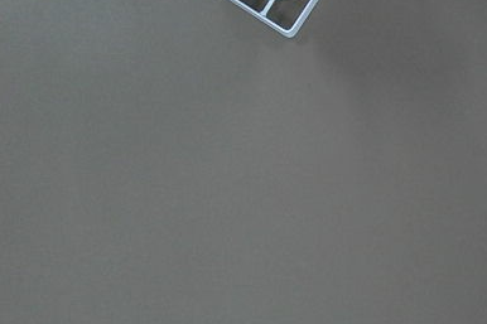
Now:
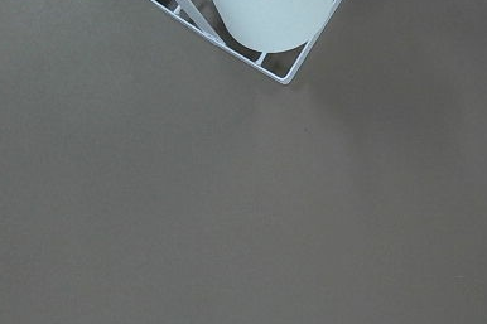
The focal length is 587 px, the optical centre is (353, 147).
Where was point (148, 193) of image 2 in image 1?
[147, 142]
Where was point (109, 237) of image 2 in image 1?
[106, 185]
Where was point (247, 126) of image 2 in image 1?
[250, 78]
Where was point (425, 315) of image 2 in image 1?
[424, 275]
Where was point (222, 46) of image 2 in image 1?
out of view
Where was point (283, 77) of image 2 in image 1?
[288, 29]
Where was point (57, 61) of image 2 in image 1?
[57, 4]
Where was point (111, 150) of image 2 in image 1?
[111, 98]
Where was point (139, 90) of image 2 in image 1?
[140, 37]
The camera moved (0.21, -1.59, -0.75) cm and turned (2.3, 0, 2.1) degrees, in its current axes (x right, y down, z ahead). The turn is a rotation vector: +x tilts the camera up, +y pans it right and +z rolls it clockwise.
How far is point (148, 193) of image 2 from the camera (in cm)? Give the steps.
Match in image 1: (147, 142)
Lens distortion: small
Without the rotation = (147, 142) rotated by (-2.3, 0, -2.1) degrees = (147, 173)
Disparity in y = 173 − 193 = -20 px
Pixels from centre = 173 − 147 = 26 px
Depth = (focal length × move down − pixels from centre × move ahead) ÷ disparity = (587 × (-1.59) − 26 × (-0.75)) ÷ (-20) = (-933.33 − (-19.5)) ÷ (-20) = -913.83 ÷ (-20) = 45.7 cm
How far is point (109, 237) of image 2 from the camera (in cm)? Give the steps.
Match in image 1: (106, 185)
Lens distortion: small
Without the rotation = (106, 185) rotated by (-2.3, 0, -2.1) degrees = (107, 218)
Disparity in y = 218 − 237 = -19 px
Pixels from centre = 218 − 147 = 71 px
Depth = (focal length × move down − pixels from centre × move ahead) ÷ disparity = (587 × (-1.59) − 71 × (-0.75)) ÷ (-19) = (-933.33 − (-53.25)) ÷ (-19) = -880.08 ÷ (-19) = 46.3 cm
